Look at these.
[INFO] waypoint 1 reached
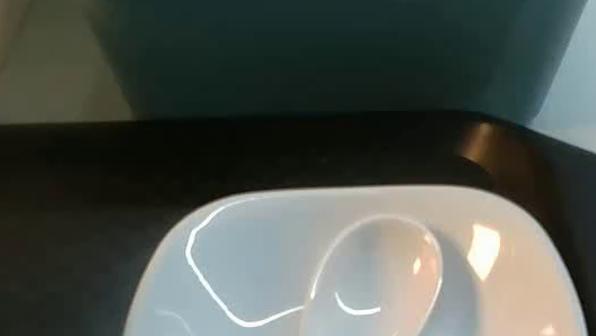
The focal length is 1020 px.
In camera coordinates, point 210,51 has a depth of 40.1 centimeters.
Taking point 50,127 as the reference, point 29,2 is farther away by 7.0 centimeters.
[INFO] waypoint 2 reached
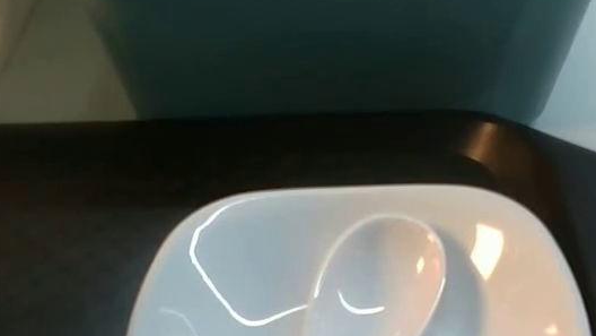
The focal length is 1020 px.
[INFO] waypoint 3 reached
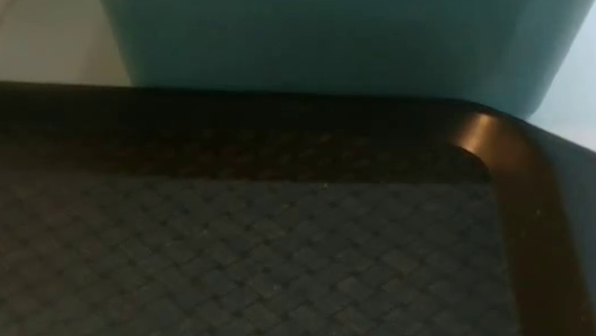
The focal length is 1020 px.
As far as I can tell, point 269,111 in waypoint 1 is 43.0 centimeters from the camera.
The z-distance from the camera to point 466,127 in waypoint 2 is 41.1 centimeters.
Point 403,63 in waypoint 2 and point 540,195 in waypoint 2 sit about 7.9 centimeters from each other.
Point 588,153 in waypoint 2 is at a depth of 36.3 centimeters.
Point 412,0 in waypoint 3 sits 38.2 centimeters from the camera.
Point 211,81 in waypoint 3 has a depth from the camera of 42.7 centimeters.
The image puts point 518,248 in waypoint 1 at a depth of 30.9 centimeters.
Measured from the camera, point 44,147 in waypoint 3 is 40.2 centimeters away.
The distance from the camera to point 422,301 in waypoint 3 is 33.5 centimeters.
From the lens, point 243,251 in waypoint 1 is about 32.4 centimeters away.
